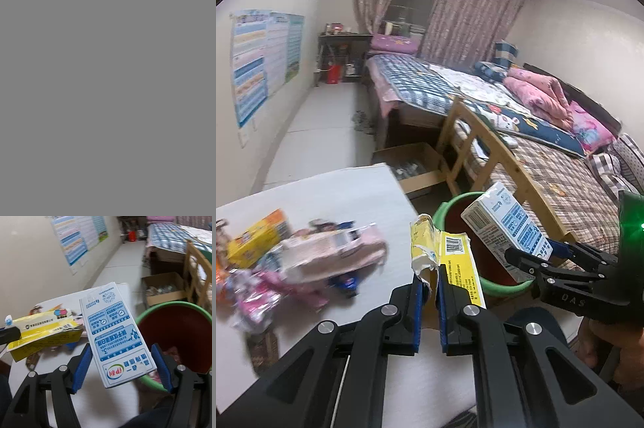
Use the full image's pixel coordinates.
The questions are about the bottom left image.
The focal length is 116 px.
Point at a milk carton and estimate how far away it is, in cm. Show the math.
Pixel: (115, 333)
Edge pixels: (89, 343), (136, 324)
Span in pixels = √((136 − 89)² + (343 − 324)²) = 51 px
Physical span ≈ 5.0 cm
Depth = focal length × physical span / span in pixels = 116 × 5.0 / 51 = 11.4 cm
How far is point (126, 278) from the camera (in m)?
1.311
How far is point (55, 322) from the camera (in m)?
0.142
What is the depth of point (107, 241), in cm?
163.8
